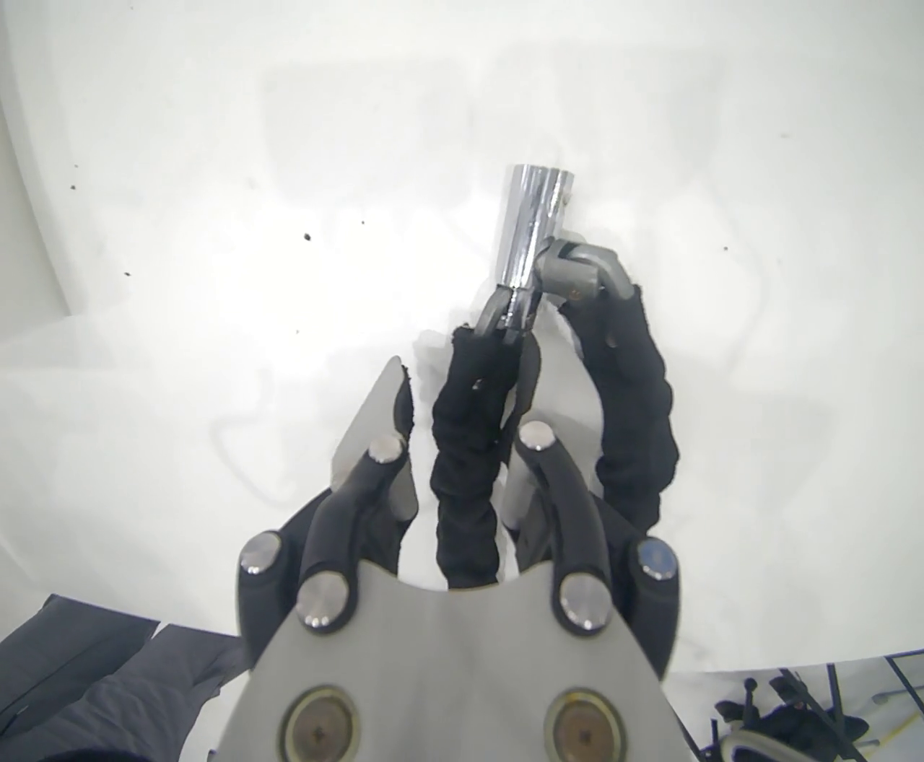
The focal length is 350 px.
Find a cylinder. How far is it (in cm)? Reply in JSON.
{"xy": [537, 197], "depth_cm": 10.6}
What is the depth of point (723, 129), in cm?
10.0
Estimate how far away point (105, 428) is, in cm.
17.7
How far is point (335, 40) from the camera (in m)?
0.101
